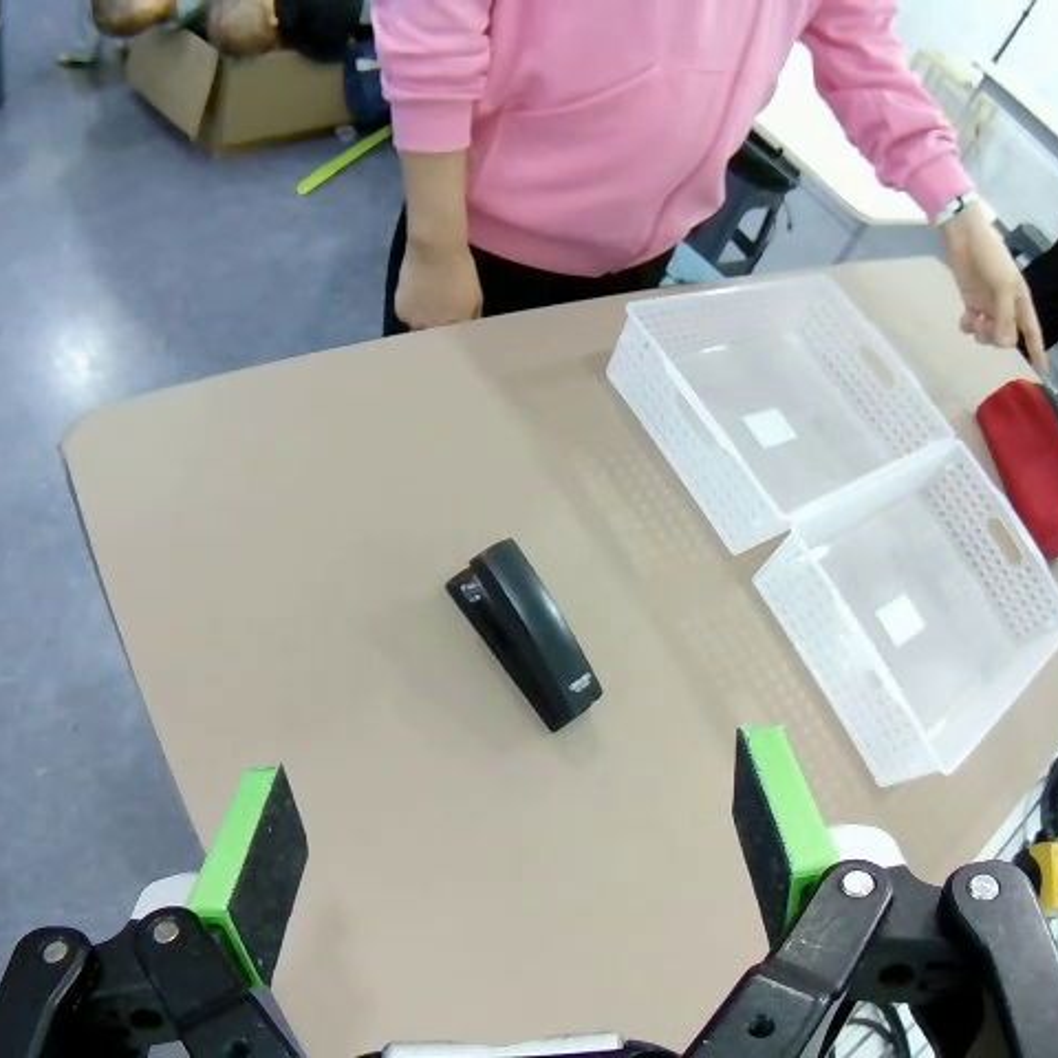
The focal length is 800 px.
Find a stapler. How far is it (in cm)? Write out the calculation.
Position in the image: (525, 635)
Edge pixels: (474, 557), (585, 708)
Size in the image = sqrt((585 - 474)^2 + (708 - 557)^2) = 187 px
Real size ≈ 11.2 cm
Depth = focal length * real size / size in the image = 800 * 11.2 / 187 = 47.9 cm
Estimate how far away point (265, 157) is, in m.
2.133
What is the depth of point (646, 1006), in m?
0.410
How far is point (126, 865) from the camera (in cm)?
113.6
